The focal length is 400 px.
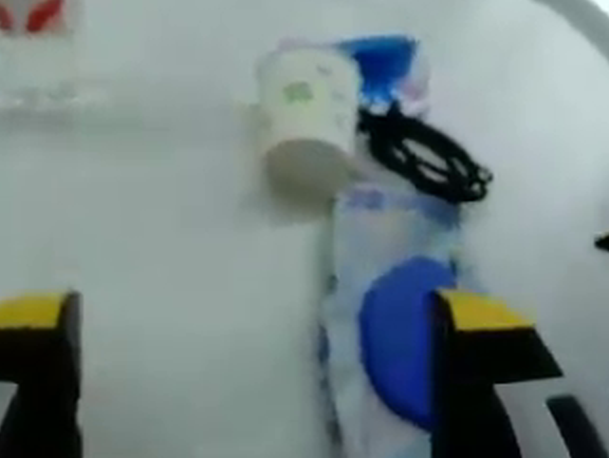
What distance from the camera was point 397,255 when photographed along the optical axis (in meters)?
0.248

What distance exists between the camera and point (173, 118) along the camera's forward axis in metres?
0.253

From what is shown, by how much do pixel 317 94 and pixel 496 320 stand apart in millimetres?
179

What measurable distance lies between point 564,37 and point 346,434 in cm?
160.1

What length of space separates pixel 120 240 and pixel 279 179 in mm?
109

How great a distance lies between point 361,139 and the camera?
316mm

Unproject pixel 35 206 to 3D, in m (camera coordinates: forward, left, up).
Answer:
(0.180, 0.141, 0.005)

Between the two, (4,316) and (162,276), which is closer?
(4,316)

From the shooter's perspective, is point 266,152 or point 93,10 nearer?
point 266,152

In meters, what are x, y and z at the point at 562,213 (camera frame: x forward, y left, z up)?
(0.380, -0.284, -0.001)

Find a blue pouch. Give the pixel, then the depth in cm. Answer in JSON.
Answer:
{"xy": [386, 65], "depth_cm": 34.7}

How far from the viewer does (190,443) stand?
0.154m

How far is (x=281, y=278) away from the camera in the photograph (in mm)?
219

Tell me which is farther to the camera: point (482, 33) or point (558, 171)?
point (482, 33)

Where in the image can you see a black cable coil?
(422, 158)

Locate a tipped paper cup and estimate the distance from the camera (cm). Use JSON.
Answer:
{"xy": [306, 111], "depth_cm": 22.5}

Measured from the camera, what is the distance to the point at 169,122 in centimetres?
25.0

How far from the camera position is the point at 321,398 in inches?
7.43

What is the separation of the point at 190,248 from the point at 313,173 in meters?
0.083

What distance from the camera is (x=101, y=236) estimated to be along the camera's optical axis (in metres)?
0.189
